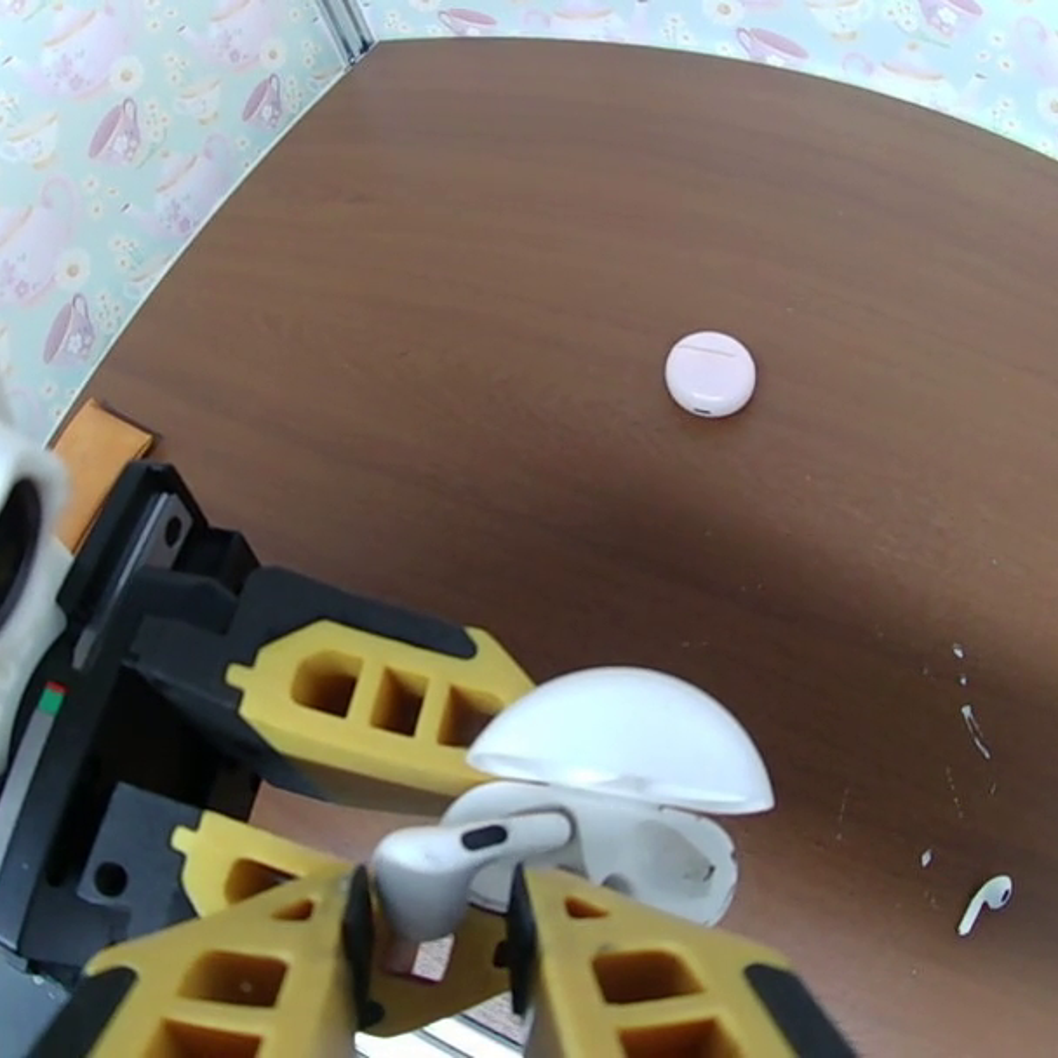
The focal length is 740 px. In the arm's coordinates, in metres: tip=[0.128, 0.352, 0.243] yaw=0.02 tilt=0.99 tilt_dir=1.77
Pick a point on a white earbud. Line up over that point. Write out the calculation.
White earbud: at (994, 890)
Spot straight below the gripper: (467, 898)
Gap right in the picture ≈ 0.186 m
Gap up in the picture ≈ -0.039 m
Picture right, in the arm's axes = (cos(yaw), sin(yaw)) = (cos(0.02), sin(0.02)) = (1.000, 0.020)
Picture up, in the arm's axes = (-sin(yaw), cos(yaw)) = (-0.020, 1.000)
Move = gap right · picture right + gap up · picture up = 0.186 · (1.000, 0.020) + (-0.039) · (-0.020, 1.000) = (0.187, -0.035) m
Goal = tip + move = (0.128, 0.352) + (0.187, -0.035) = (0.315, 0.317) m
Length of the move = √(0.187² + (-0.035)²) = 0.190 m
Lined up already (within 0.02 m)? 0.190 ≥ 0.02, so no
